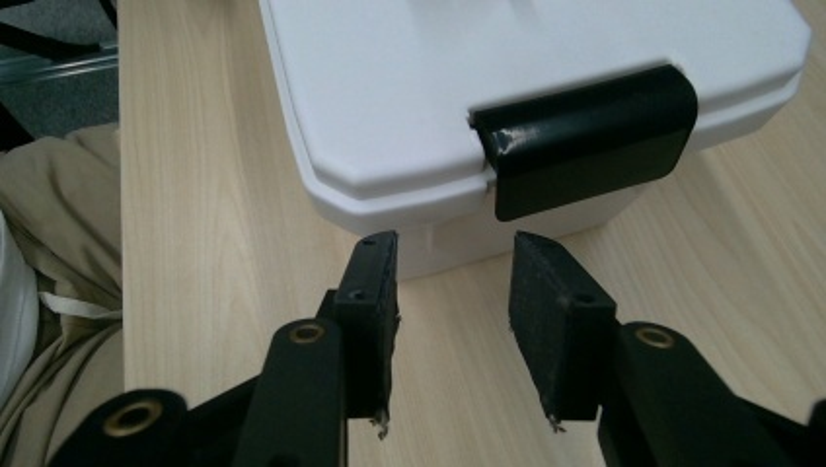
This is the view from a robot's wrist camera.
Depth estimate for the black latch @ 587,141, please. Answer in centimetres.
13.1 cm, roughly.

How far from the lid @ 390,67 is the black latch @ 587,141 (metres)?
Straight line: 0.068 m.

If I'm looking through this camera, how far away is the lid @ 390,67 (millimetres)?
140 mm, roughly.

